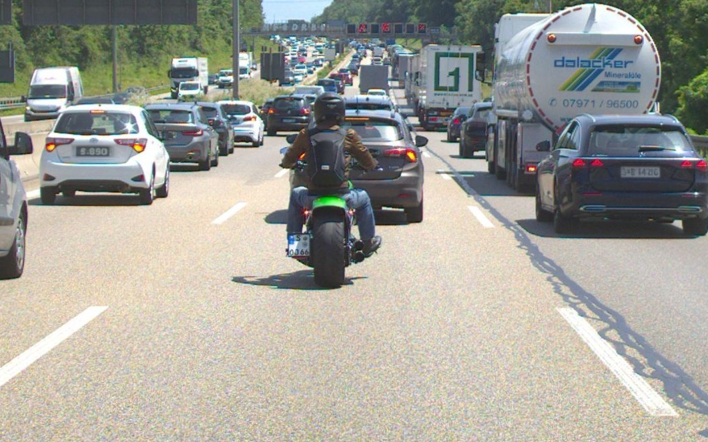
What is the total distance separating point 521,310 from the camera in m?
17.3

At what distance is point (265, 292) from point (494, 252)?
19.6ft

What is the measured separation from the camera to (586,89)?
39583 mm

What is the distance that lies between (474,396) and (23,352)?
3320 mm

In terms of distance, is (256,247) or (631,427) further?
(256,247)

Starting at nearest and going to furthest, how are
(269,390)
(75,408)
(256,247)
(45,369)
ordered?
1. (75,408)
2. (269,390)
3. (45,369)
4. (256,247)

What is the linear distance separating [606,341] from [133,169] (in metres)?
19.1

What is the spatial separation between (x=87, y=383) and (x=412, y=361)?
2214 millimetres

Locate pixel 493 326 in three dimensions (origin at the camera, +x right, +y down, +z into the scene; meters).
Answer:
(0.97, 0.73, 15.95)

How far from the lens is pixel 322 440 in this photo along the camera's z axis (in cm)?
1042

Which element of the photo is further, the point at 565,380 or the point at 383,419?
the point at 565,380

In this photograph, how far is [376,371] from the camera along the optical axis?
1311 cm

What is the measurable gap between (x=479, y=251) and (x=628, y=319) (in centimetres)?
756

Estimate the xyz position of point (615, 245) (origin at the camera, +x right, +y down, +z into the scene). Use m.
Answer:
(2.91, 0.27, 25.39)

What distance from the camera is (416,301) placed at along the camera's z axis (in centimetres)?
1804

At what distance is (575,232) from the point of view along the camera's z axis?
92.3 ft

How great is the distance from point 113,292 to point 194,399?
22.0 feet

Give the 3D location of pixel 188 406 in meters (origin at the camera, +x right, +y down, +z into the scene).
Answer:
(-0.84, 0.93, 11.66)

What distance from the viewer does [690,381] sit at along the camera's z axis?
12.8 m

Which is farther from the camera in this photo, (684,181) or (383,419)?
(684,181)

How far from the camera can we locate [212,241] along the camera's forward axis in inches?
988

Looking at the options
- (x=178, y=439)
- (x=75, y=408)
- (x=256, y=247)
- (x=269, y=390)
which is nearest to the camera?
(x=178, y=439)

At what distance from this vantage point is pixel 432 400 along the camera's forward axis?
11979 mm
